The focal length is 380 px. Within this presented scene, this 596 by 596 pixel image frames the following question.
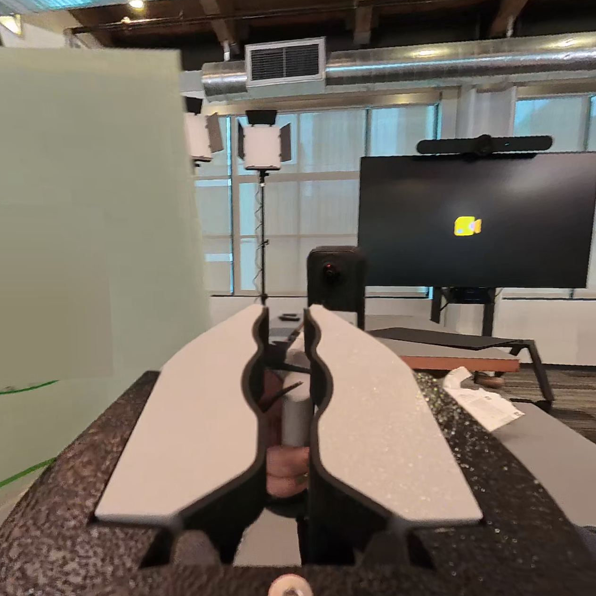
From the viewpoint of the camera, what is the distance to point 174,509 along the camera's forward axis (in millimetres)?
60

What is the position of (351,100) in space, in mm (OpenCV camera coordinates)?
(551, -2038, 4306)

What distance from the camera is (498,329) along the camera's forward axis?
418.9 cm

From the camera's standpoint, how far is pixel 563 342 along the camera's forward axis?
4.112m

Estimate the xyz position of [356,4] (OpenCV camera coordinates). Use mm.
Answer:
(444, -2266, 3276)

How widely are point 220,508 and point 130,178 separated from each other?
138mm

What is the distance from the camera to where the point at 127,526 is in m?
0.057

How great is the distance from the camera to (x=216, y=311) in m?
4.545

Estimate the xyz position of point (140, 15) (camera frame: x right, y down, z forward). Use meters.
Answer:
(-1.339, -2.322, 3.418)

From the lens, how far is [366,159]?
9.856 feet

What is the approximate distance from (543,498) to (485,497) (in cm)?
1.0

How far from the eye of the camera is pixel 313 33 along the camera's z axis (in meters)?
4.024

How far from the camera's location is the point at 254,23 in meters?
3.903

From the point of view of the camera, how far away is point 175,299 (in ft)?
0.532

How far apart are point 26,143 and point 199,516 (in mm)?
153
